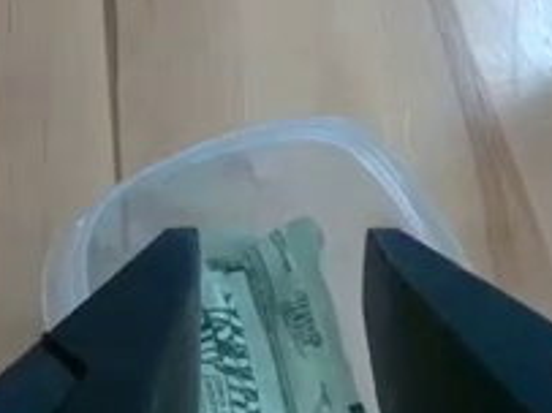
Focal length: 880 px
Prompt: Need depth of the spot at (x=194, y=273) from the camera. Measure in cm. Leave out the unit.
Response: 9.4

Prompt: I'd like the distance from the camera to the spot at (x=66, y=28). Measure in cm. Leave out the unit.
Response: 23.2

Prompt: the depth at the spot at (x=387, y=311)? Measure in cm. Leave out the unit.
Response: 9.8

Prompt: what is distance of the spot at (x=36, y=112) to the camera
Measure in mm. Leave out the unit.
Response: 218

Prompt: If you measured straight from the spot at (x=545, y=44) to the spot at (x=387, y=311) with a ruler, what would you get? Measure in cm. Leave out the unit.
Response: 25.2

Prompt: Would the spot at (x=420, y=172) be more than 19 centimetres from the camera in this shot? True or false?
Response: True.

